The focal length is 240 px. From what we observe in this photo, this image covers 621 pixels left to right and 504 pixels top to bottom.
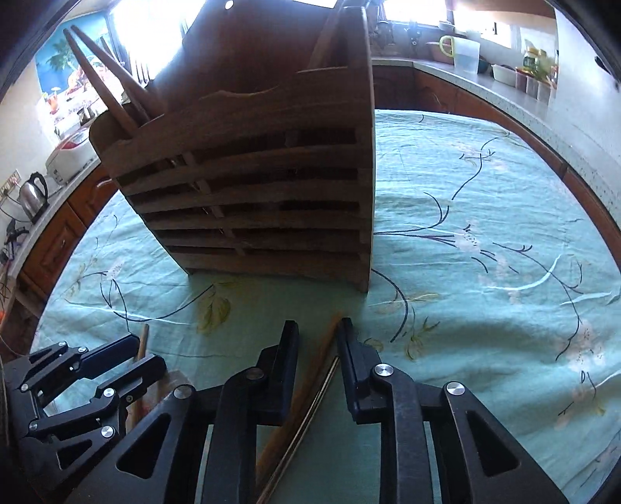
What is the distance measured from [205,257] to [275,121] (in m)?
0.105

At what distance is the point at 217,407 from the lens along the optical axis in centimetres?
6.4

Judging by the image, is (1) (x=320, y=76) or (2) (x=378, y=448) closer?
(1) (x=320, y=76)

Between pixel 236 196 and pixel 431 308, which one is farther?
pixel 431 308

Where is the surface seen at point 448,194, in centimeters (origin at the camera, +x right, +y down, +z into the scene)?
(11.6, -6.2, 17.8)

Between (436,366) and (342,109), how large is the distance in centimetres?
12.0

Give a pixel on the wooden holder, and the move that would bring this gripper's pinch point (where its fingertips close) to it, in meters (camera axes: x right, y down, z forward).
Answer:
(271, 202), offset (-0.020, -0.064, -0.031)

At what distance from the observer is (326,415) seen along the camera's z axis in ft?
0.324

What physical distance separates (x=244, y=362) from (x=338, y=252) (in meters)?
0.079

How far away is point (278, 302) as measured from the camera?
0.142 m

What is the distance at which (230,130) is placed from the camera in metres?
0.071

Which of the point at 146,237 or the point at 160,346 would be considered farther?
the point at 146,237

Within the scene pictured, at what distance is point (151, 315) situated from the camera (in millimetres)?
151

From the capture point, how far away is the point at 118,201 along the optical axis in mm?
312

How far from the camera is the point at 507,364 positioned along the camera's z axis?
0.091 m

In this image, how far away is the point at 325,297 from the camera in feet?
0.456

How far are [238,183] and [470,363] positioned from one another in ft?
0.466

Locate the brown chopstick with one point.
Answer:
(306, 392)

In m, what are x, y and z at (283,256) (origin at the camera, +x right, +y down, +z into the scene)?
(-0.017, -0.005, 0.129)
